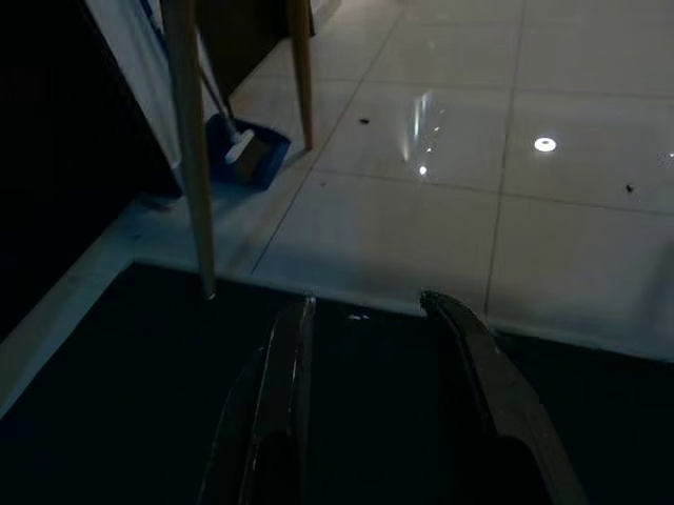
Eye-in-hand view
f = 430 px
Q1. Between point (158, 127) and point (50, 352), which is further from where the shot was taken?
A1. point (158, 127)

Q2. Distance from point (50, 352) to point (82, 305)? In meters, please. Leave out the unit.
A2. 0.128

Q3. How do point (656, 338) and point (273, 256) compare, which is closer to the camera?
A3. point (656, 338)

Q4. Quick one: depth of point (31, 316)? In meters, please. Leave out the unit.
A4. 1.053

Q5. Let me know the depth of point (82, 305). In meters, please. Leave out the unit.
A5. 1.057

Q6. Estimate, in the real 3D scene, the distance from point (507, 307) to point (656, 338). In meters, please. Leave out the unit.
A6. 0.274

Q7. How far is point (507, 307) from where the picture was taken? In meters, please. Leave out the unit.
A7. 0.916

